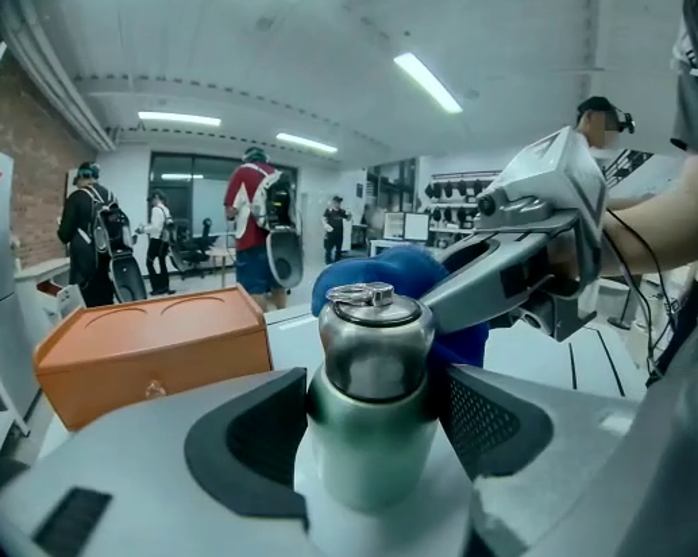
How far off is the spot at pixel (316, 135) from whoever took this picture? Report lengths in centimeters.
Answer: 355.9
How far off is the bottle near (374, 390) from whoever took this picture? Report lengths in centimeters.
Answer: 7.1
How far off is the spot at pixel (215, 122) from whoever took this picture? Report lengths in centimeters.
Answer: 233.0
How far off is the spot at pixel (242, 348) from whoever took this picture? Report lengths in centimeters.
Answer: 19.9
How far off is the spot at pixel (411, 426) from whoever took this picture? Report lengths in centimeters.
Answer: 7.2
